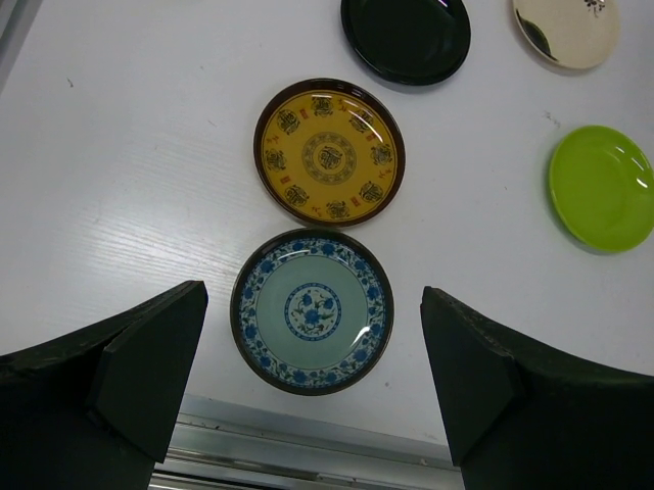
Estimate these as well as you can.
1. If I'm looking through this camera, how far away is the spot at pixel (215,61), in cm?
39.1
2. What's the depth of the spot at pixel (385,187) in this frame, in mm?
405
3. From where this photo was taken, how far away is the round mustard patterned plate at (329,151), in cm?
40.1
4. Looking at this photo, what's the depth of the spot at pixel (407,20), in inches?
17.4
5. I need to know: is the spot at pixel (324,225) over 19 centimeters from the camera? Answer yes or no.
Yes
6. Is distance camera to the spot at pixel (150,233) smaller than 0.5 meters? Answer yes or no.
Yes
